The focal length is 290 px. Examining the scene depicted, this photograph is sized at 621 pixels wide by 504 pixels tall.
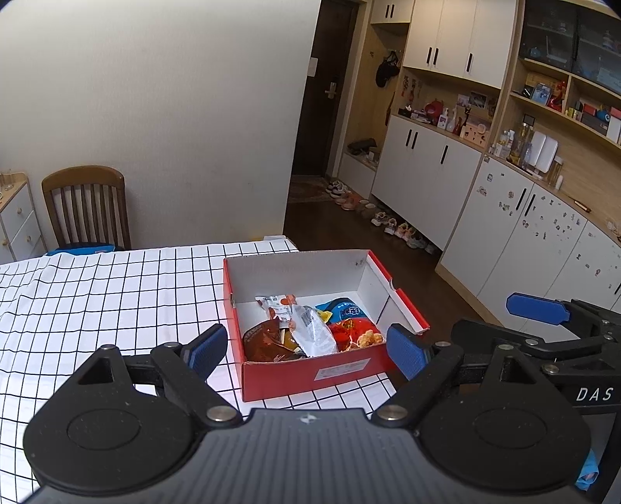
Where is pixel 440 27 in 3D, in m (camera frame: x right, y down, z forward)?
(1.005, -1.747, 1.498)

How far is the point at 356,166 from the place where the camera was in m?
2.81

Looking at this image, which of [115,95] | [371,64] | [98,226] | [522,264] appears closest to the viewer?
[115,95]

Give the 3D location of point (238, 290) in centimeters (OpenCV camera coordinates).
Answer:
(-12.2, 5.7, 50.2)

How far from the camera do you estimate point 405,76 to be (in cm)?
204.5

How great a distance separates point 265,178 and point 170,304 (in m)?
0.96

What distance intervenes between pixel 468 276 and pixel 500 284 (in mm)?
266

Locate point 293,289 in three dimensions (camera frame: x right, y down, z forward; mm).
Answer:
(-26, 60, 546)

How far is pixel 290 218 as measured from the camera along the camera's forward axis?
2.40 meters

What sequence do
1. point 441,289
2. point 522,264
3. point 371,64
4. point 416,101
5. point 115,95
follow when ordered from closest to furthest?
point 115,95 < point 522,264 < point 441,289 < point 416,101 < point 371,64

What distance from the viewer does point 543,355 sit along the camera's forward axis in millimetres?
94

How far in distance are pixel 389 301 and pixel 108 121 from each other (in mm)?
1176

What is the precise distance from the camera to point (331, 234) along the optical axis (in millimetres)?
2294

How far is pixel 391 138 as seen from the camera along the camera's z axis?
7.464 ft

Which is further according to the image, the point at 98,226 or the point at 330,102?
the point at 330,102

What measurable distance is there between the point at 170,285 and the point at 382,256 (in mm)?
1832

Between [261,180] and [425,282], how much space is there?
1.34 meters

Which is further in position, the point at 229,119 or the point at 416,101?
the point at 416,101

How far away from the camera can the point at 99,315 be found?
425mm

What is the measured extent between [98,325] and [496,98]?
246.9cm

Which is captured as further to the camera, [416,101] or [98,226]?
[416,101]

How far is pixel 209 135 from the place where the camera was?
1095mm

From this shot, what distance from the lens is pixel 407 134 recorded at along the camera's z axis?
2.11 metres
